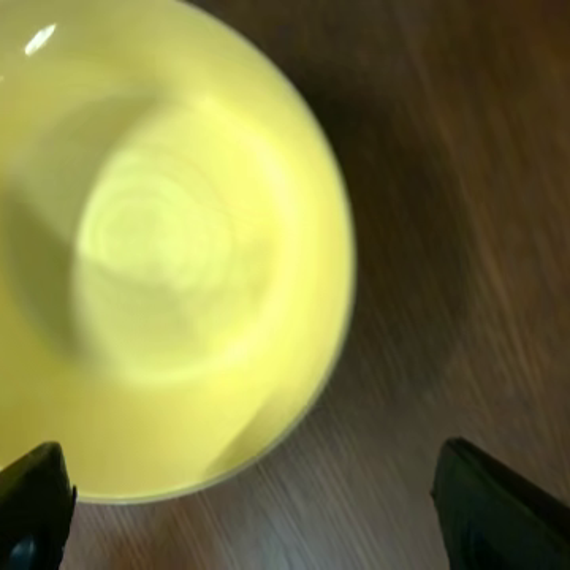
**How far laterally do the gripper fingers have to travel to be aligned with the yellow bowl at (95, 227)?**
50 millimeters left

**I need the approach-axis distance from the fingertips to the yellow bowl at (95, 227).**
approximately 82 millimeters

